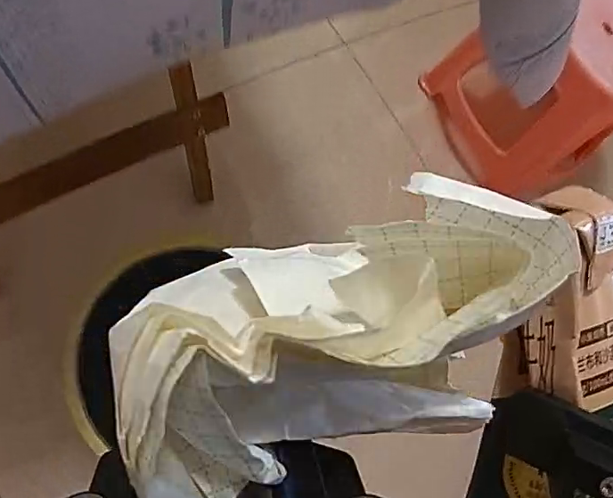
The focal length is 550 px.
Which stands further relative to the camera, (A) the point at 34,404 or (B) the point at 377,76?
(B) the point at 377,76

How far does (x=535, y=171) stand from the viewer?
779 mm

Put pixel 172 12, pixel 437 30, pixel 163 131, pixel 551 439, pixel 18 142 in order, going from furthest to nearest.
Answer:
pixel 437 30 → pixel 18 142 → pixel 163 131 → pixel 172 12 → pixel 551 439

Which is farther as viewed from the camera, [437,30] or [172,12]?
[437,30]

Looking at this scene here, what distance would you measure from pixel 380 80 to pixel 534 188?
0.309 m

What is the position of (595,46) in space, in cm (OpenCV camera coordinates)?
(38.7, -26.1, 61.2)

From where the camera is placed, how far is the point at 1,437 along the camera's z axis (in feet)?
2.060

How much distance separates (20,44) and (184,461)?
17.7 cm

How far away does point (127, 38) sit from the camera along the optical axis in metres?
0.214

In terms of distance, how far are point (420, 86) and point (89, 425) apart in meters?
0.735

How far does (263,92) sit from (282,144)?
0.093m

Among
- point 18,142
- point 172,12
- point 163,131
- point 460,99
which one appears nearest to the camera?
point 172,12

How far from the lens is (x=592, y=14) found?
633mm

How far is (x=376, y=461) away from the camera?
73.2cm

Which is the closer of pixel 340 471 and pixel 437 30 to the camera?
pixel 340 471

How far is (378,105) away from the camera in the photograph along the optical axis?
865 mm

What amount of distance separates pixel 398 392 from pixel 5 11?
17.4 cm

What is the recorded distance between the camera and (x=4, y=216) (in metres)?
0.560

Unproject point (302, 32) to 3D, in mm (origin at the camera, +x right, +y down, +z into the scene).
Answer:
(2, -360, 869)

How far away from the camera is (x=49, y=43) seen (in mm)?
189

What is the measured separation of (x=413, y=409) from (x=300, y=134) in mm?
755

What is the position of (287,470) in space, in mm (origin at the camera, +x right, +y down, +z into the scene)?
(-2, 35, 83)

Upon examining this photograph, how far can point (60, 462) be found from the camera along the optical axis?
25.18 inches
